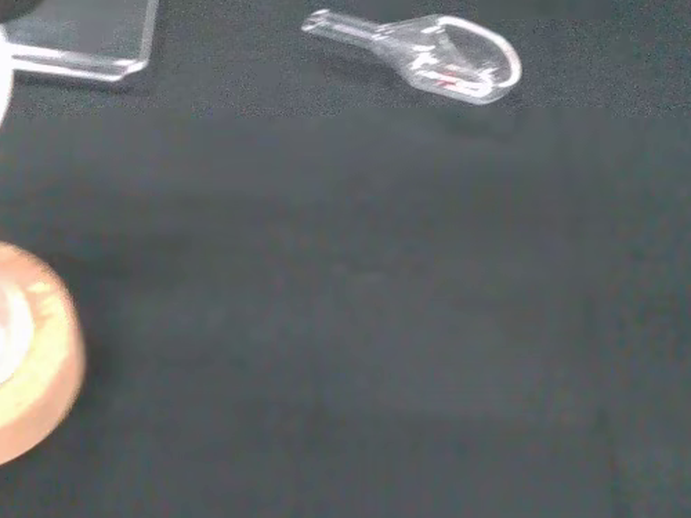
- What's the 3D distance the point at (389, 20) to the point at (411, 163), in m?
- 0.095 m
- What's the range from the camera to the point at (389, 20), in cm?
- 44.8 cm
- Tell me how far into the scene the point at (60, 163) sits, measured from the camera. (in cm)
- 36.7 cm
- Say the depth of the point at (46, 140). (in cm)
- 37.2 cm
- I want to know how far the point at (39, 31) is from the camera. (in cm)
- 40.2 cm
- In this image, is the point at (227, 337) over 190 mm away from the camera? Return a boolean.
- true
